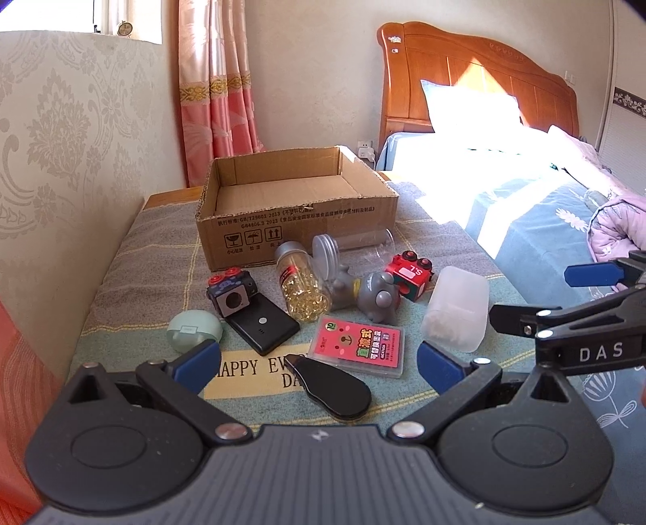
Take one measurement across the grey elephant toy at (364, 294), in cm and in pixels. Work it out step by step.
Physical size ≈ 7.5 cm
Edges: (329, 288), (400, 301)
Size in the image = √((400 - 329)² + (301 - 288)²) = 72 px
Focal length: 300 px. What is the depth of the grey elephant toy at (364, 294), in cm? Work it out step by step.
Distance = focal length × physical size / size in the image = 300 × 7.5 / 72 = 31.2 cm
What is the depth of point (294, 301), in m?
0.297
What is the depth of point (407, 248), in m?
0.416
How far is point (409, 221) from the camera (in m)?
0.477
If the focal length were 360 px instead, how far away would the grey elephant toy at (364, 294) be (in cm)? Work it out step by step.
Distance = focal length × physical size / size in the image = 360 × 7.5 / 72 = 37.5 cm
